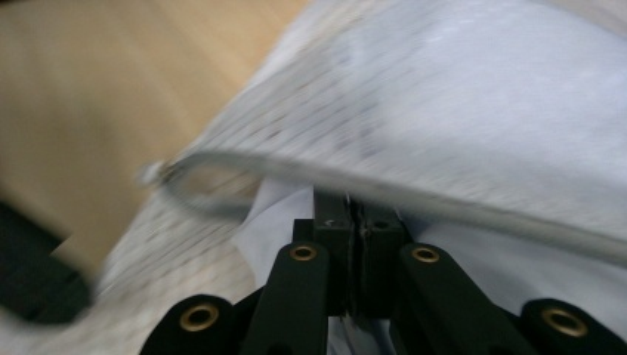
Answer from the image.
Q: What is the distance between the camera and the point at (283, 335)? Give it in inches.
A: Maybe 2.0 inches.
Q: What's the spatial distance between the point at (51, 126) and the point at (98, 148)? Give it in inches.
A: Close to 1.1 inches.
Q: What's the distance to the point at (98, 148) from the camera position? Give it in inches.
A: That's 5.7 inches.
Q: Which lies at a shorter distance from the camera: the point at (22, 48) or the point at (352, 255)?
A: It looks like the point at (352, 255) is nearer.
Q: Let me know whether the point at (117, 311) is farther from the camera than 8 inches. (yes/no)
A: No
